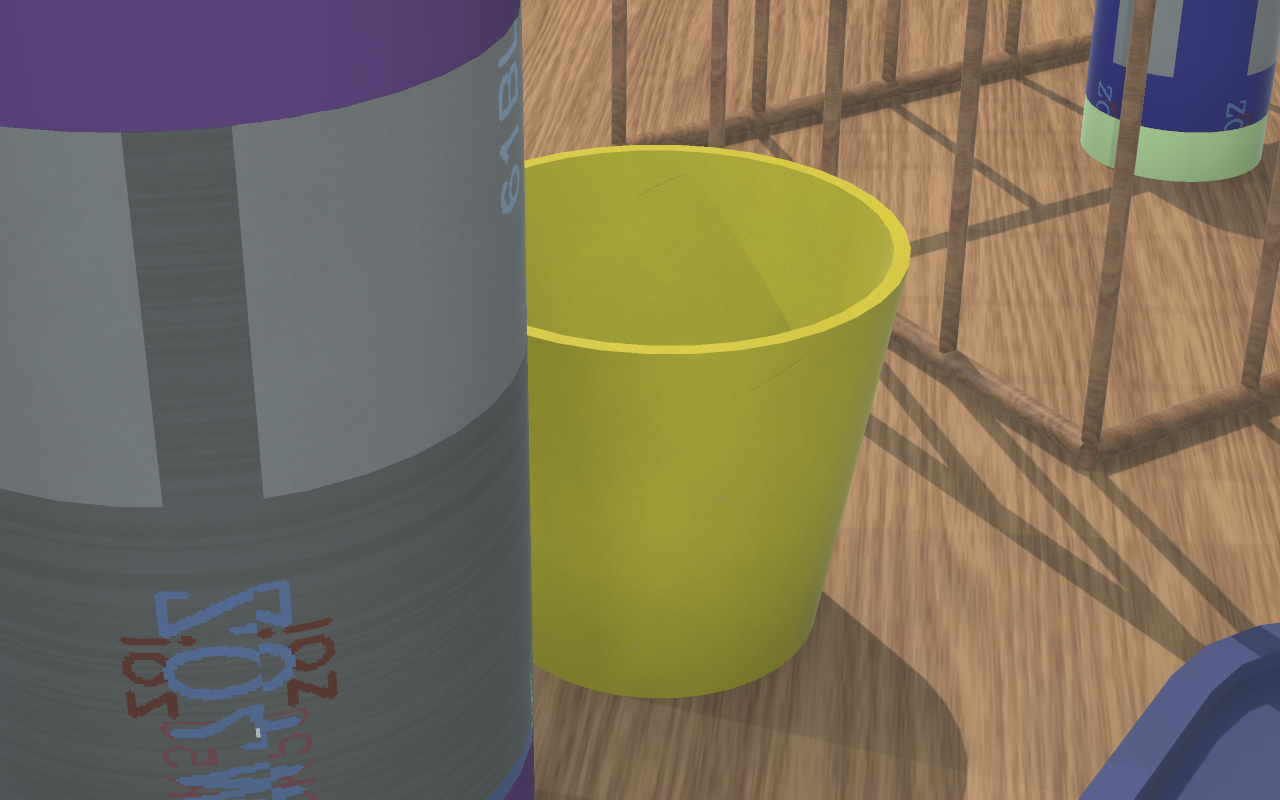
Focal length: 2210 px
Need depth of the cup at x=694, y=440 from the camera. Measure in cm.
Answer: 37.3
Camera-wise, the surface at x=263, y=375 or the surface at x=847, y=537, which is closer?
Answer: surface at x=263, y=375
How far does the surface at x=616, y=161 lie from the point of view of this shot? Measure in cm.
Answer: 43.6
